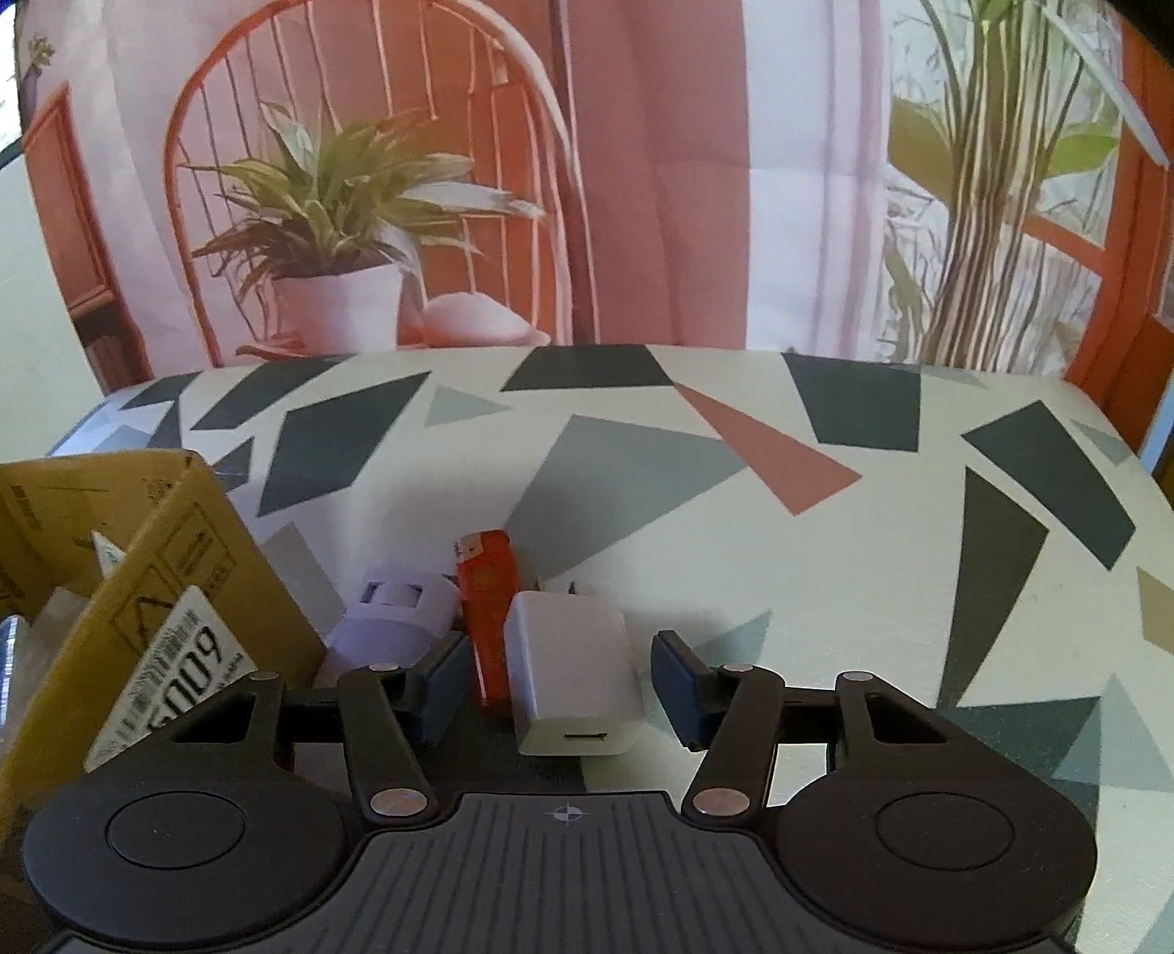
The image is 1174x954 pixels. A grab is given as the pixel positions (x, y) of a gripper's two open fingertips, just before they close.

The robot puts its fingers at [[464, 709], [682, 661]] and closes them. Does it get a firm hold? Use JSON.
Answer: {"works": true}

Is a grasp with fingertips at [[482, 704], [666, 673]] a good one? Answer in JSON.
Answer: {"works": true}

